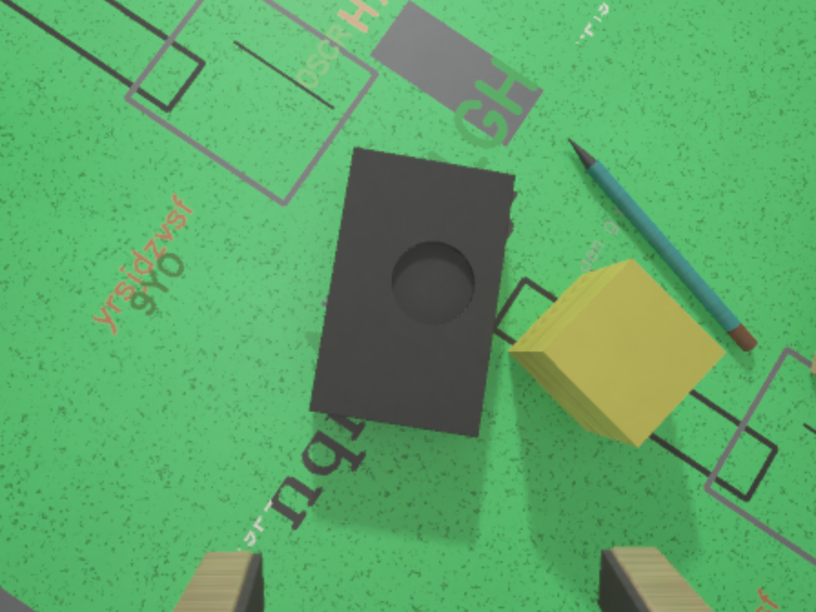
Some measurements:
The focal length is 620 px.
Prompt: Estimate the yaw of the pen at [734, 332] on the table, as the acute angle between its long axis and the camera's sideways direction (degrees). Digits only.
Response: 49

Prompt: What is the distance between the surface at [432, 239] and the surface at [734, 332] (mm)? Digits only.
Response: 142

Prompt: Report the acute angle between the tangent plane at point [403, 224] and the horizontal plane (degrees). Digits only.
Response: 0

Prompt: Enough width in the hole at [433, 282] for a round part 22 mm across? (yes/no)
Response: yes

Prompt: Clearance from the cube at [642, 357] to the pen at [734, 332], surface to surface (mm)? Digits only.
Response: 28

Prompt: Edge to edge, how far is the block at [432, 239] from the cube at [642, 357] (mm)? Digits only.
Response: 14

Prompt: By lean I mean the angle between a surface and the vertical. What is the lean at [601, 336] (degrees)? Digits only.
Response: 90

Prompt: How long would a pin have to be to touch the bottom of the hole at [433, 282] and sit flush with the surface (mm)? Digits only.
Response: 4

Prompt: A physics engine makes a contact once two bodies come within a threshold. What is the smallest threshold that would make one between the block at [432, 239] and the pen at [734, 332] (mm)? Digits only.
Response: 39

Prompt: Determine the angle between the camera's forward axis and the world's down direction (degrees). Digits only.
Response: 7

